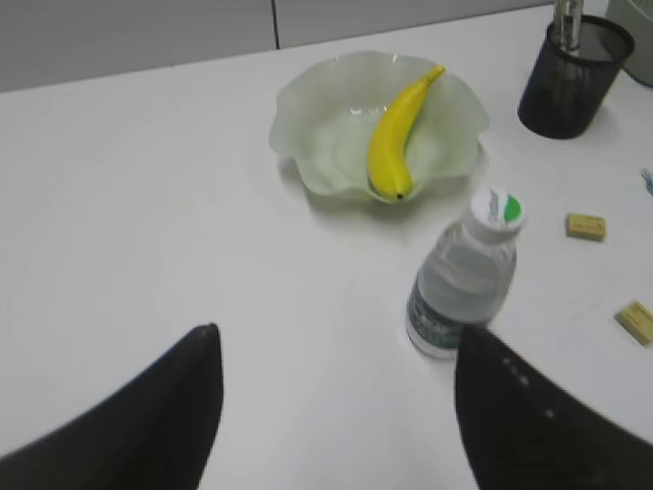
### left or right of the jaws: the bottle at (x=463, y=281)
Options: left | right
right

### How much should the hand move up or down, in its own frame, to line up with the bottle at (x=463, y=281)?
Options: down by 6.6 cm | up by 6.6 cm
down by 6.6 cm

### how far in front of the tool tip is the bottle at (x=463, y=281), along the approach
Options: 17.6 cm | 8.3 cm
17.6 cm

